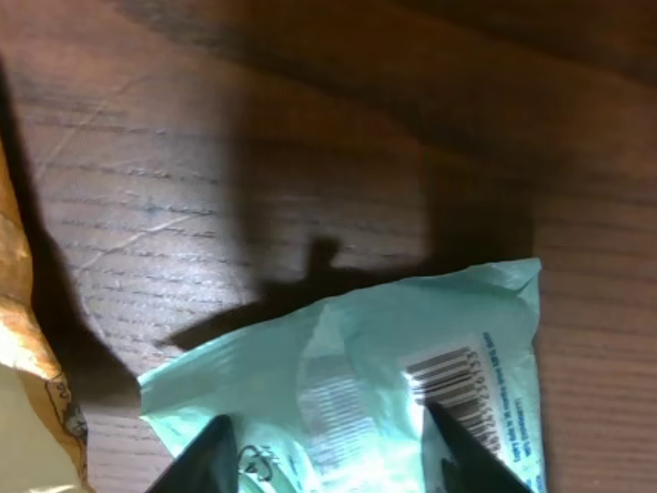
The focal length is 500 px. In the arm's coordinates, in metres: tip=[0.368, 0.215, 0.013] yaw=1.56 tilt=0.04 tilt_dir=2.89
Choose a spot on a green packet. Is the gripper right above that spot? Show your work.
Green packet: pixel (321, 377)
Going straight down, the gripper lands at: (313, 448)
Error right in the image ≈ 0.002 m
Error up in the image ≈ 0.013 m
Image right, in the arm's axes = (cos(yaw), sin(yaw)) = (cos(1.56), sin(1.56)) = (0.011, 1.000)
Image up, in the arm's axes = (-sin(yaw), cos(yaw)) = (-1.000, 0.011)
Move = error right × image right + error up × image up = 0.002 × (0.011, 1.000) + 0.013 × (-1.000, 0.011) = (-0.013, 0.002) m
Goal = tip + move = (0.368, 0.215) + (-0.013, 0.002) = (0.355, 0.217) m
Length of the move = √((-0.013)² + 0.002²) = 0.013 m
Lined up (within 0.02 m)? 0.013 < 0.02, so yes
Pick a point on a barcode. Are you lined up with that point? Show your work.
Barcode: pixel (447, 380)
Going straight down, the gripper lands at: (313, 448)
Error right in the image ≈ 0.026 m
Error up in the image ≈ 0.013 m
Image right, in the arm's axes = (cos(yaw), sin(yaw)) = (cos(1.56), sin(1.56)) = (0.011, 1.000)
Image up, in the arm's axes = (-sin(yaw), cos(yaw)) = (-1.000, 0.011)
Move = error right × image right + error up × image up = 0.026 × (0.011, 1.000) + 0.013 × (-1.000, 0.011) = (-0.013, 0.026) m
Goal = tip + move = (0.368, 0.215) + (-0.013, 0.026) = (0.355, 0.241) m
Length of the move = √((-0.013)² + 0.026²) = 0.029 m
Lined up (within 0.02 m)? 0.029 ≥ 0.02, so no
